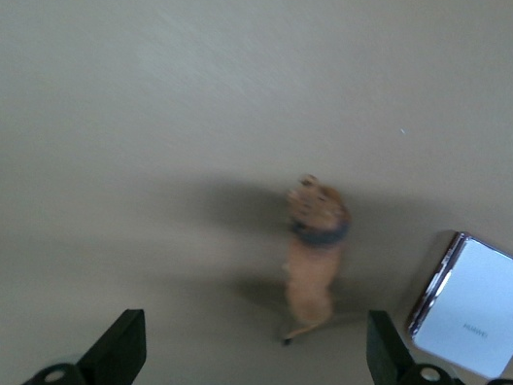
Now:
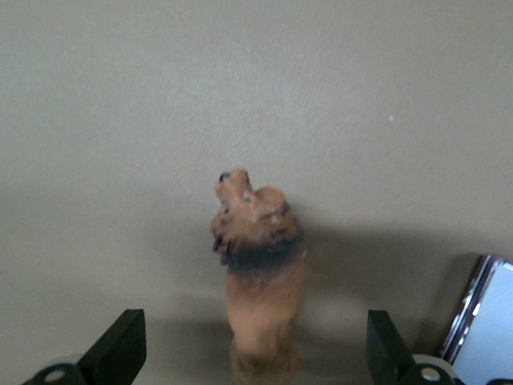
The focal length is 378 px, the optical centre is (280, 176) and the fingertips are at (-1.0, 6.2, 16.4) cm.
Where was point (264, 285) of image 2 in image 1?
[323, 253]
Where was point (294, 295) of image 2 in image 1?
[338, 259]
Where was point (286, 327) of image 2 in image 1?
[330, 281]
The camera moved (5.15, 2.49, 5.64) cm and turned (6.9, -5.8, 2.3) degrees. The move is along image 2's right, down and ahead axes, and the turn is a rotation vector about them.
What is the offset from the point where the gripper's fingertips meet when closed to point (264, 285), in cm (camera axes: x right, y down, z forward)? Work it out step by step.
In image 1: (323, 253)
Lens distortion: small
Without the rotation = (323, 253) rotated by (-6.9, 5.8, -2.3) degrees = (369, 301)
Disparity in x = 369 - 264 = 105 px
Pixels from centre = 369 - 280 = 89 px
Depth = (focal length * move right - pixels from centre * move ahead) / disparity = (378 * 5.15 - 89 * 5.64) / 105 = (1946.7 - 501.96) / 105 = 1444.74 / 105 = 13.8 cm
Right of the camera = (x - centre x) * depth / focal length = (264 - 280) * 13.8 / 378 = -0.6 cm
Down from the camera = (y - centre y) * depth / focal length = (285 - 176) * 13.8 / 378 = 4.0 cm
From the fingertips = (right, down, depth) - fingertips = (-0.6, 4.0, 13.8) - (-1.0, 6.2, 16.4) = (0.4, -2.2, -2.6) cm
Between the fingers? no
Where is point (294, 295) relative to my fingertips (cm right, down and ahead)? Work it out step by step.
In image 1: (338, 259)
Lens distortion: small
Without the rotation = (338, 259) rotated by (-6.9, 5.8, -2.3) degrees = (385, 307)
Disparity in x = 385 - 294 = 91 px
Pixels from centre = 385 - 280 = 105 px
Depth = (focal length * move right - pixels from centre * move ahead) / disparity = (378 * 5.15 - 105 * 5.64) / 91 = (1946.7 - 592.2) / 91 = 1354.5 / 91 = 14.9 cm
Right of the camera = (x - centre x) * depth / focal length = (294 - 280) * 14.9 / 378 = 0.6 cm
Down from the camera = (y - centre y) * depth / focal length = (295 - 176) * 14.9 / 378 = 4.7 cm
From the fingertips = (right, down, depth) - fingertips = (0.6, 4.7, 14.9) - (-1.0, 6.2, 16.4) = (1.6, -1.5, -1.5) cm
Between the fingers? maybe
